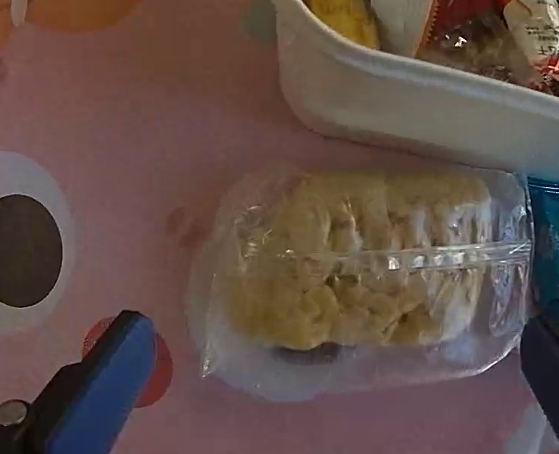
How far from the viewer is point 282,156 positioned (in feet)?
0.53

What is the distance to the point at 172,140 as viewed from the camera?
161mm

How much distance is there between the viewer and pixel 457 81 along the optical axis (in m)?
0.08

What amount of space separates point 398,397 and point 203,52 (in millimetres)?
147

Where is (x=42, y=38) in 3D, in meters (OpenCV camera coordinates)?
(-0.097, -0.072, 0.159)

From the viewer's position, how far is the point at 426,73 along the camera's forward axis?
3.00 inches

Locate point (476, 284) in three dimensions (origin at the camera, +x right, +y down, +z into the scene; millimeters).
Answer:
(59, 18, 133)

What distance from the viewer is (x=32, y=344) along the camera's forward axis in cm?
15.6

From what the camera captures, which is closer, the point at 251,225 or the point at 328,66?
the point at 328,66

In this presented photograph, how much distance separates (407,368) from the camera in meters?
0.14

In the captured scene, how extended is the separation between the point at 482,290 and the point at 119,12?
0.17 meters

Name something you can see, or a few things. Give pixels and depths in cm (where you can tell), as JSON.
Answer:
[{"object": "cartoon bedsheet", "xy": [48, 101], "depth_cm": 15.9}, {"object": "white plastic bin", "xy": [488, 123], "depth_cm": 9.7}, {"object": "clear-wrapped puffed rice cake", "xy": [359, 267]}]

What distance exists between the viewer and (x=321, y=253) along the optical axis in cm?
12.8

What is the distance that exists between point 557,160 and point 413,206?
0.151 feet

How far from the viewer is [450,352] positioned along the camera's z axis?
0.13 metres

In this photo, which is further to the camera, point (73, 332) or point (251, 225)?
point (73, 332)

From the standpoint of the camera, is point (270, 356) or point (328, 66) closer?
point (328, 66)
